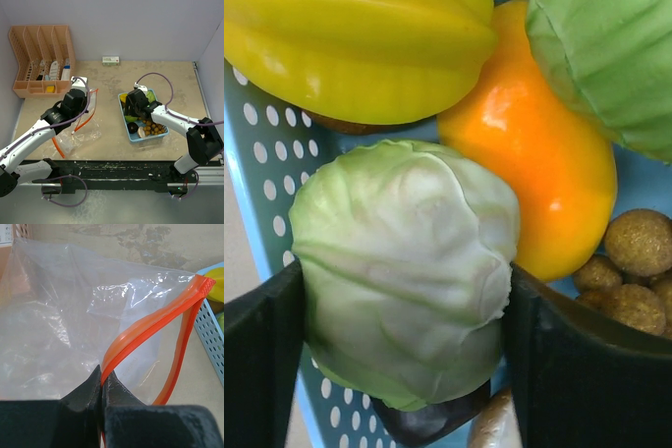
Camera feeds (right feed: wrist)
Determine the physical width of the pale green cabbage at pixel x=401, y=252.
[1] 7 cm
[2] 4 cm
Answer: 1
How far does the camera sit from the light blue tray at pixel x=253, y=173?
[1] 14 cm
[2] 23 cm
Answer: 1
